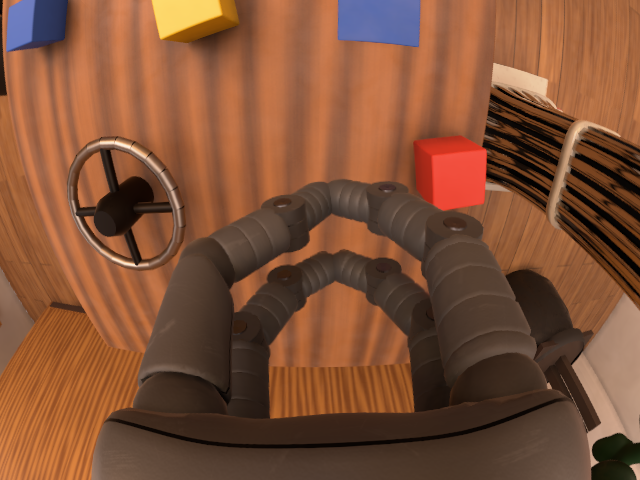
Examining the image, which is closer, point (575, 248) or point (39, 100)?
point (39, 100)

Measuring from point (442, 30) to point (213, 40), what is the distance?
8.28 inches

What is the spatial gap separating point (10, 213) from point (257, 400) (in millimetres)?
2265

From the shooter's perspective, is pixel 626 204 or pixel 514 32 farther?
pixel 514 32

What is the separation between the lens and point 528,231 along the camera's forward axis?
4.137 ft

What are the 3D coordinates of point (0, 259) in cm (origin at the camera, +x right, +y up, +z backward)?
(-255.0, -15.6, -134.5)

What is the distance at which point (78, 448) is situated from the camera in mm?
773

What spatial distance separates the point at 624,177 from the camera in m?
0.300

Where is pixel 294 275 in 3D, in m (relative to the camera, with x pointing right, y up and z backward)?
(-0.011, -0.015, -0.127)

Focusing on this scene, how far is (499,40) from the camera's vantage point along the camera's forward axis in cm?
79.9

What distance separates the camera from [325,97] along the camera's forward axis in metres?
0.247

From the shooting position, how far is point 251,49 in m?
0.220

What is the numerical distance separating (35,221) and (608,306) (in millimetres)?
4386

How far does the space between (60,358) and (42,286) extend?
2.282ft

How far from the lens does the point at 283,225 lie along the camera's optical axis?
3.81 inches

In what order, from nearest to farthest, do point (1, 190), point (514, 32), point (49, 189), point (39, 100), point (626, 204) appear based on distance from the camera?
point (39, 100)
point (49, 189)
point (626, 204)
point (514, 32)
point (1, 190)

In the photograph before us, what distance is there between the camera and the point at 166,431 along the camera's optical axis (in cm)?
3.1

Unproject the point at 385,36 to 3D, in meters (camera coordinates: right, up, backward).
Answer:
(0.058, 0.181, -0.214)

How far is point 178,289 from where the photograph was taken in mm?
64

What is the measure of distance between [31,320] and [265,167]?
3.060 meters

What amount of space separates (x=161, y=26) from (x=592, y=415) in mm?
1693

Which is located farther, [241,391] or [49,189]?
[49,189]

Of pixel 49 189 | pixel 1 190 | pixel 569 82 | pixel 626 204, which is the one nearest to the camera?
pixel 49 189
